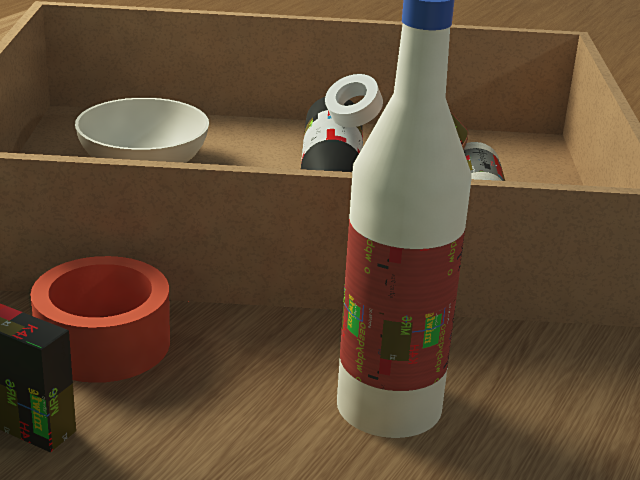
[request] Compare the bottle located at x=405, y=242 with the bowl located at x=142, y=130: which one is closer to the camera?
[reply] The bottle, by the look of it.
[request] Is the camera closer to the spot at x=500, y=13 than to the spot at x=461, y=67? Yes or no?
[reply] No
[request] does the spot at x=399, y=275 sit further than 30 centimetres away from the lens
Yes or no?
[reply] Yes
